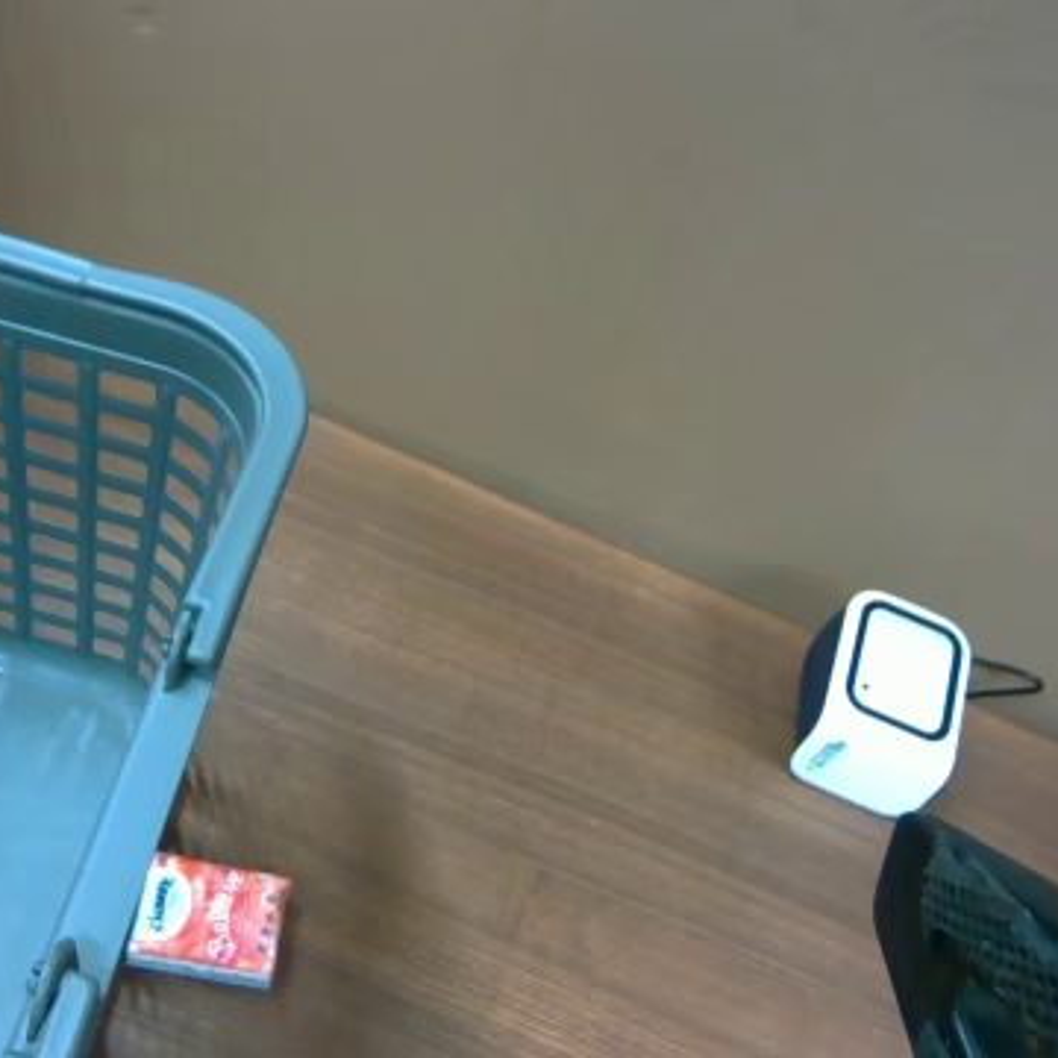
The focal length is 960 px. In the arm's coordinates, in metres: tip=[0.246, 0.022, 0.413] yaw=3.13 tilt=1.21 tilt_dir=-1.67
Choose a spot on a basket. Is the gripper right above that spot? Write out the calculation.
Basket: pixel (198, 383)
Going straight down, the gripper lands: below the image
Error right in the image: about -0.050 m
Error up in the image: about 0.273 m
Image right, in the arm's axes = (cos(yaw), sin(yaw)) = (cos(3.13), sin(3.13)) = (-1.000, 0.012)
Image up, in the arm's axes = (-sin(yaw), cos(yaw)) = (-0.012, -1.000)
Move = error right * image right + error up * image up = -0.050 * (-1.000, 0.012) + 0.273 * (-0.012, -1.000) = (0.047, -0.274) m
Target = tip + move = (0.246, 0.022) + (0.047, -0.274) = (0.293, -0.252) m
Distance to move = sqrt(0.047^2 + (-0.274)^2) = 0.278 m
Lined up (within 0.02 m)? 0.278 >= 0.02, so no
